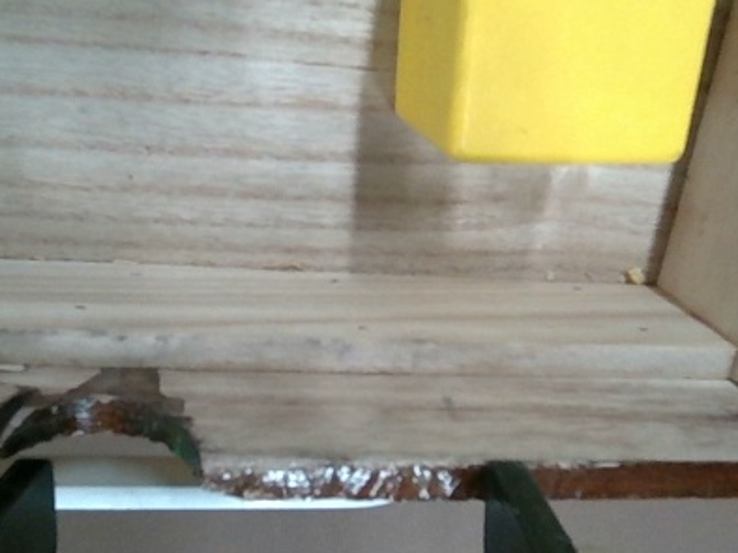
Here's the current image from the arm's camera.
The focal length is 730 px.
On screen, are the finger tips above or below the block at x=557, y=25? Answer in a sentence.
In the image, the finger tips are below the block at x=557, y=25.
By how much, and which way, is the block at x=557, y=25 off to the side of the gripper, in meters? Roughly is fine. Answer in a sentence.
Compared with the fingertips, the block at x=557, y=25 sits off to the side by 0.06 meters right.
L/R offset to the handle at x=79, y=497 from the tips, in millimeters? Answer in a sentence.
The left/right gap between the gripper fingers and the handle at x=79, y=497 measures 36 millimeters left.
